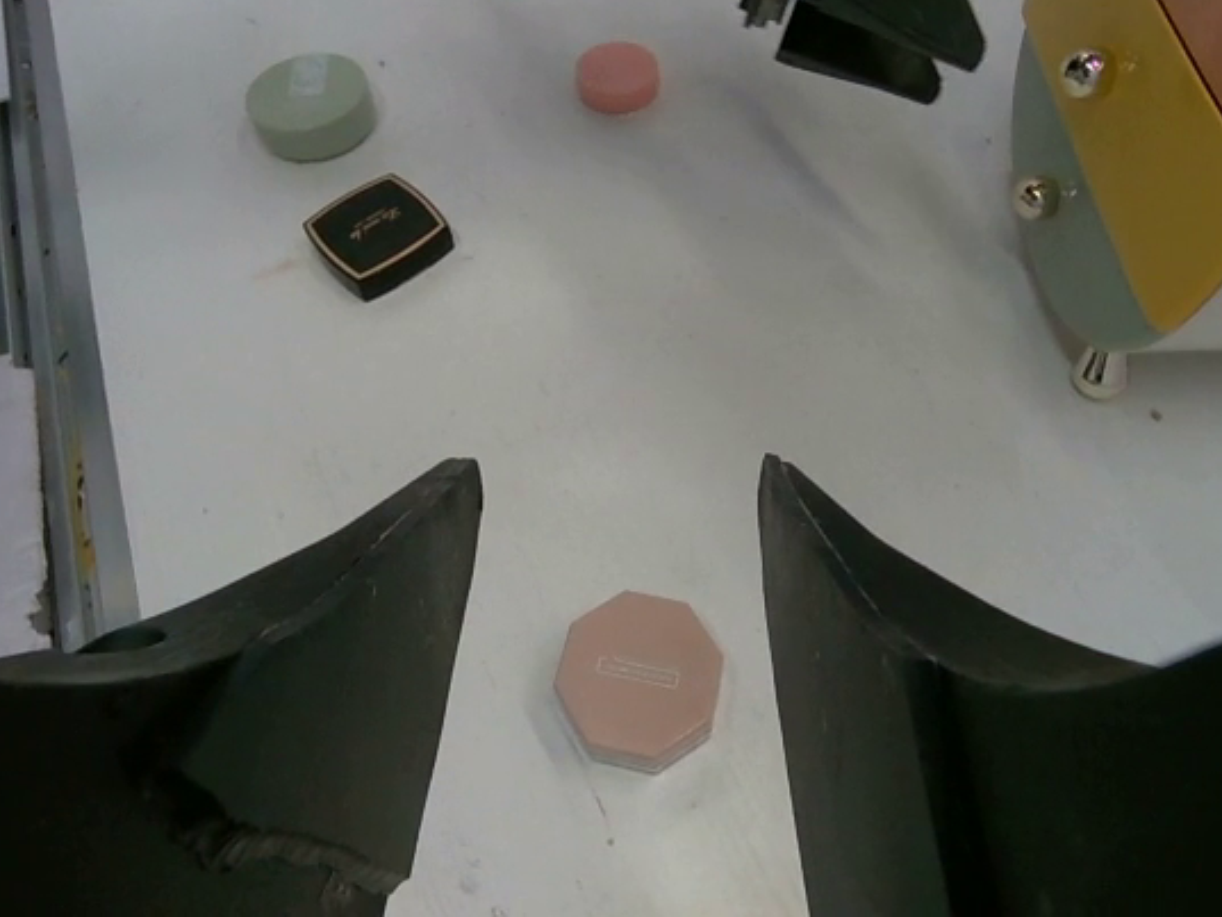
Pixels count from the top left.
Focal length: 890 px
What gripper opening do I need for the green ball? ~2.9 inches.
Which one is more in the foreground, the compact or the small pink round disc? The compact.
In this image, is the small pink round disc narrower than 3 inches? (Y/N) Y.
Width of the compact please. ~2.6 inches.
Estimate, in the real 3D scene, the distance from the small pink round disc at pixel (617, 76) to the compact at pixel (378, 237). ~7.7 inches.
